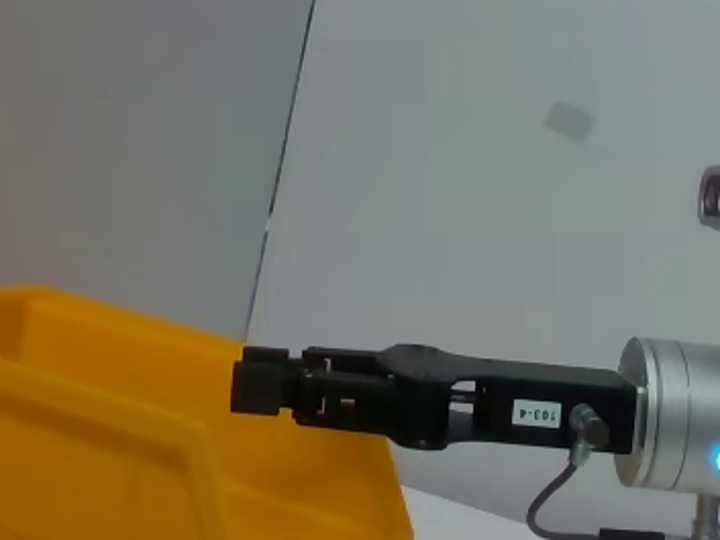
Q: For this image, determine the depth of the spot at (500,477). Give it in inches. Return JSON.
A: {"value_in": 33.3}
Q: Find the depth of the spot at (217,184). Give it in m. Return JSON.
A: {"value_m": 0.817}
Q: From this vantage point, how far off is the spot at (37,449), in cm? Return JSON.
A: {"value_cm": 45.6}
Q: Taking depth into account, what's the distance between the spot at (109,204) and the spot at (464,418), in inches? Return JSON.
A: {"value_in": 11.7}
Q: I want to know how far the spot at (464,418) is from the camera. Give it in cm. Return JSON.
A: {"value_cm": 49.5}
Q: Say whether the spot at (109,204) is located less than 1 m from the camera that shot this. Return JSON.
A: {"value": true}
